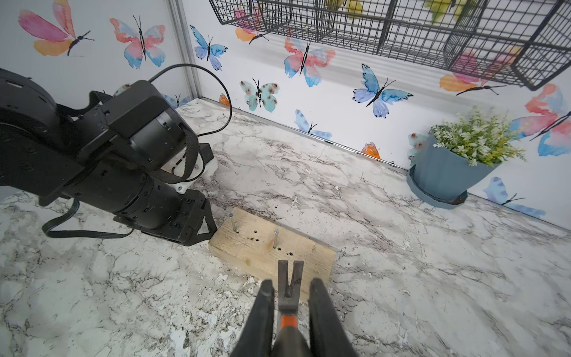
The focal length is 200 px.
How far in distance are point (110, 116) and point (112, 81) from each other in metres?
0.555

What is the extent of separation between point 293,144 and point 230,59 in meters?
0.333

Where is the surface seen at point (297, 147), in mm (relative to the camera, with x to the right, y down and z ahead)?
(30, -81, 583)

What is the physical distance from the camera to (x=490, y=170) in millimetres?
389

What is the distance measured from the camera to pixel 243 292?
1.041 feet

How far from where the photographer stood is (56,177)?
134 mm

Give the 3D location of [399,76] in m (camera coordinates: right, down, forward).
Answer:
(0.269, -0.224, 0.475)

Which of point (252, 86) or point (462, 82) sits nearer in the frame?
point (462, 82)

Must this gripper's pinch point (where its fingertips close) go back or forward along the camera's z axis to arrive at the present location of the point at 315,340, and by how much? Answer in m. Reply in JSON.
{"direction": "back", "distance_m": 0.026}

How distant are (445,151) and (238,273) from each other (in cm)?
45.5

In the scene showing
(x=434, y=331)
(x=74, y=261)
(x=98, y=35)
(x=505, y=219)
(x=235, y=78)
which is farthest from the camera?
(x=235, y=78)

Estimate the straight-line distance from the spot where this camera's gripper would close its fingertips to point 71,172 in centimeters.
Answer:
16.6

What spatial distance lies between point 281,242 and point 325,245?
3.84 inches

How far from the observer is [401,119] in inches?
20.66

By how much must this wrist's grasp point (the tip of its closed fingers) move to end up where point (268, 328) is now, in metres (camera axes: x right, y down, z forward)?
(-0.007, 0.000, -0.023)

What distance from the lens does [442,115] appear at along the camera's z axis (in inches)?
18.80

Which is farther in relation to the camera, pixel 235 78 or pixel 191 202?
pixel 235 78

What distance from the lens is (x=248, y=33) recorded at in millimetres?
575

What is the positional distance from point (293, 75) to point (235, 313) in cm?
56.0

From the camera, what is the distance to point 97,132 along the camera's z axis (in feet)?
0.492

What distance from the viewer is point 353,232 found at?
1.332ft

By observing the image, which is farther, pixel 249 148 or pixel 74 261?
pixel 249 148

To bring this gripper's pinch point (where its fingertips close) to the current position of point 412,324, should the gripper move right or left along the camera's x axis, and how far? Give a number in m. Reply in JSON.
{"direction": "right", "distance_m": 0.192}

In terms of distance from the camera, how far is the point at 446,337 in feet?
0.975

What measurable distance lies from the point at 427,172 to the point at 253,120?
510mm

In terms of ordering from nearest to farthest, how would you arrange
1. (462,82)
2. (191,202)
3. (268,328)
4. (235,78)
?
(268,328), (191,202), (462,82), (235,78)

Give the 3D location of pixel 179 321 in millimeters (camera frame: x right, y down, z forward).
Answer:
(-155, 193, 286)
